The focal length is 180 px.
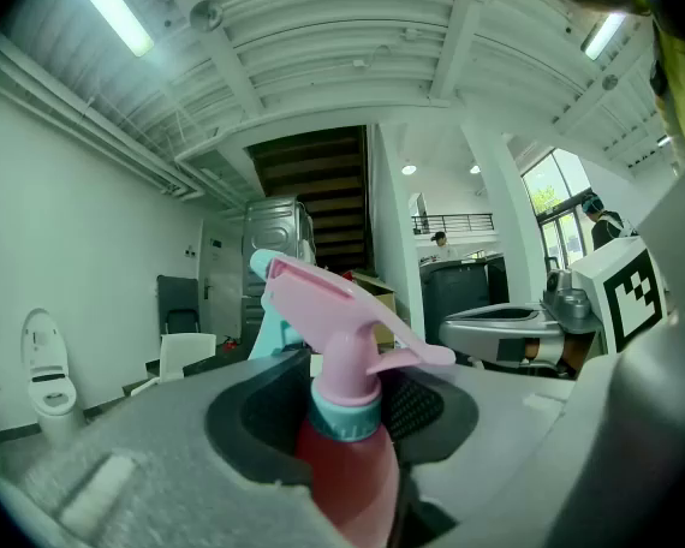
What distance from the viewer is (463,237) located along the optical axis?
5.911 m

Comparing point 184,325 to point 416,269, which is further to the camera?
point 184,325

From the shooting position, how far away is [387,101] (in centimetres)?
108.7

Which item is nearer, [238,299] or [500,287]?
[500,287]

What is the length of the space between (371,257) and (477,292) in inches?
73.00

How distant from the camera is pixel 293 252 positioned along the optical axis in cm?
132.5

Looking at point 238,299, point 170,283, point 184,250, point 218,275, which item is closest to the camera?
point 170,283

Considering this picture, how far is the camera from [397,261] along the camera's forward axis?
1.438m

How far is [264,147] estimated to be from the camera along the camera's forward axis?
62.38 inches

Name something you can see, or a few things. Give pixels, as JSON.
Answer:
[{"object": "spray bottle", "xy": [345, 476]}]

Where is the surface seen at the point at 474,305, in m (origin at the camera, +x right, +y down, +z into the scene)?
(1.018, 0.254, 1.236)

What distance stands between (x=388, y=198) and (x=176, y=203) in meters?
2.645

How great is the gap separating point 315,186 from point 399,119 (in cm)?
114.6

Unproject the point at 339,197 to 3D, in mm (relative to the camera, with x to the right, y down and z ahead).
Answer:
(-33, -959, 2162)

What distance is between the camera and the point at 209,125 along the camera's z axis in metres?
1.199

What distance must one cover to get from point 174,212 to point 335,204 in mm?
2156

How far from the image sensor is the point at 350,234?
2550mm

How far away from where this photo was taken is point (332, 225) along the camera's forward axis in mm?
2376
